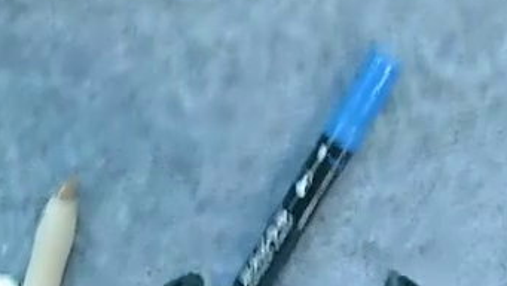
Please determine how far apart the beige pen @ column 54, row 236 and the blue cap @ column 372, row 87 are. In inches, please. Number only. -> 3.9
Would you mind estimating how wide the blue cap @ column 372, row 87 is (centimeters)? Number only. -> 1.0
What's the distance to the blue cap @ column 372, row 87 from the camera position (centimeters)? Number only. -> 17.2
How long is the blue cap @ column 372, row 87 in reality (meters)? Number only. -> 0.026
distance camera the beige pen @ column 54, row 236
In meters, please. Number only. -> 0.193
